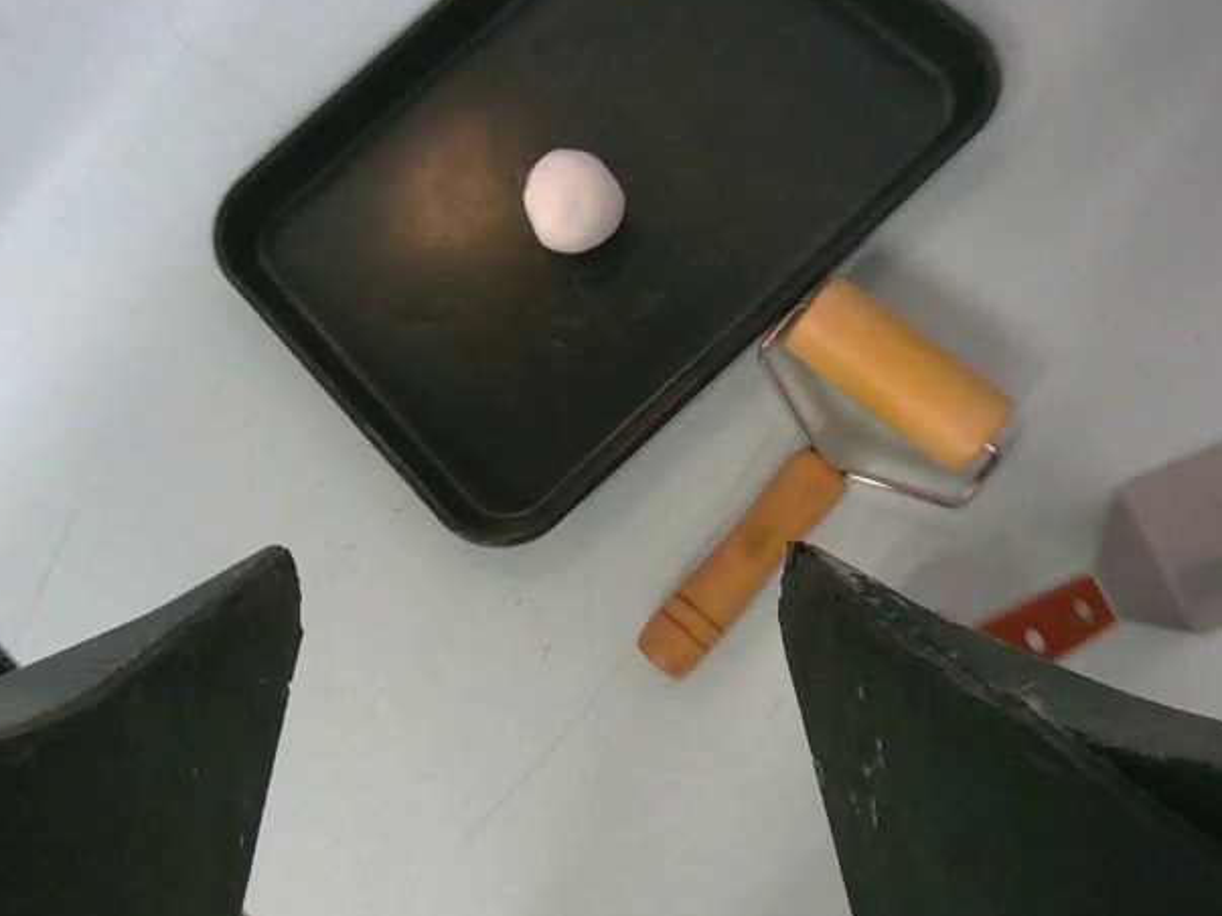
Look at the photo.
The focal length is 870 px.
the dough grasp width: 4.5 cm.
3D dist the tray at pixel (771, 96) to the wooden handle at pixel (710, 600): 25.7 cm.
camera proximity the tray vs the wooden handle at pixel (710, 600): The wooden handle.
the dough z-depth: 40.6 cm.
